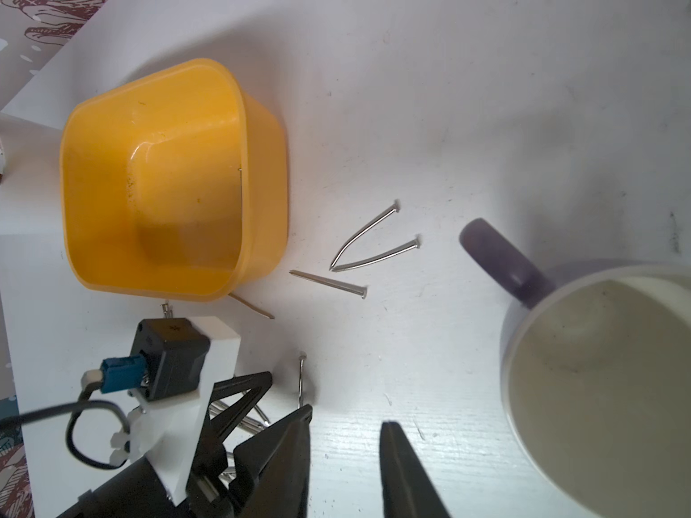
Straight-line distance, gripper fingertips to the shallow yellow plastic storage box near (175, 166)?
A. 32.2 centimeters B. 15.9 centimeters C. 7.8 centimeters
A
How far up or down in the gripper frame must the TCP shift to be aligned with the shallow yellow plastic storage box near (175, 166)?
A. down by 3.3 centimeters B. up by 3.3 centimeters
B
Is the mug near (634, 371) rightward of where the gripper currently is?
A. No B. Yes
B
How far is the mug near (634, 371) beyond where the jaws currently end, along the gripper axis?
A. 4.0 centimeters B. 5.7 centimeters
B
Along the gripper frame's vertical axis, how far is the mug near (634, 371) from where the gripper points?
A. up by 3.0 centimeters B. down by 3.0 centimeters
B
